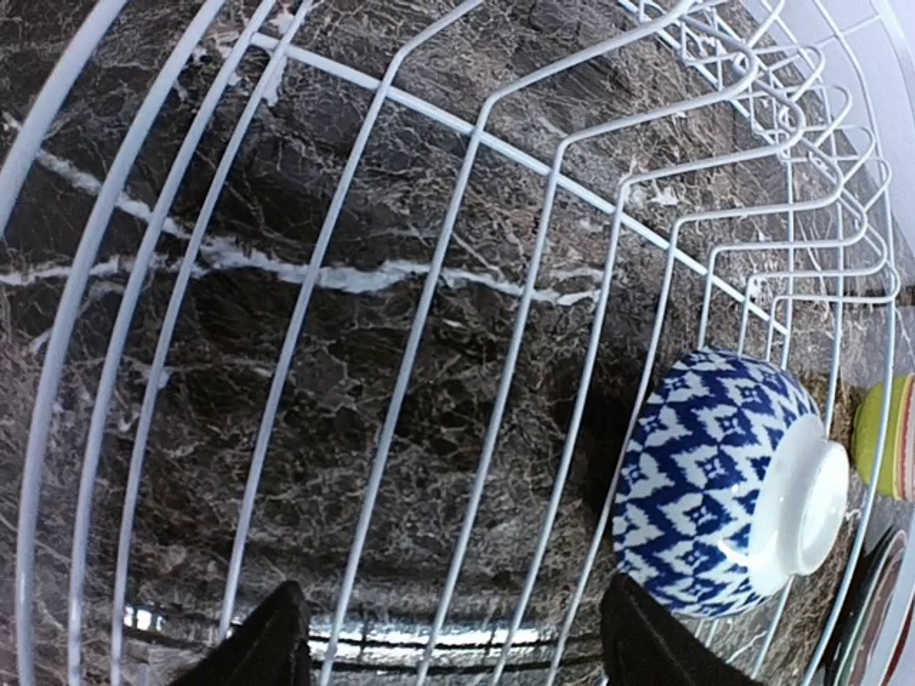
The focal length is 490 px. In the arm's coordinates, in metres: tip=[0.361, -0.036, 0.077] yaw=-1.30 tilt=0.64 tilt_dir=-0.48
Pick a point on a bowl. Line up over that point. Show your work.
Bowl: at (729, 503)
Where the gripper would land: (367, 523)
Error right in the picture ≈ 0.094 m
Error up in the picture ≈ 0.004 m
Picture right, in the arm's axes = (cos(yaw), sin(yaw)) = (cos(-1.30), sin(-1.30)) = (0.267, -0.964)
Picture up, in the arm's axes = (-sin(yaw), cos(yaw)) = (0.964, 0.267)
Move = error right × picture right + error up × picture up = 0.094 × (0.267, -0.964) + 0.004 × (0.964, 0.267) = (0.029, -0.090) m
Target = tip + move = (0.361, -0.036) + (0.029, -0.090) = (0.390, -0.126) m
Distance to move = √(0.029² + (-0.090)²) = 0.095 m
Lined up before the move (within 0.02 m)? 0.095 ≥ 0.02, so no
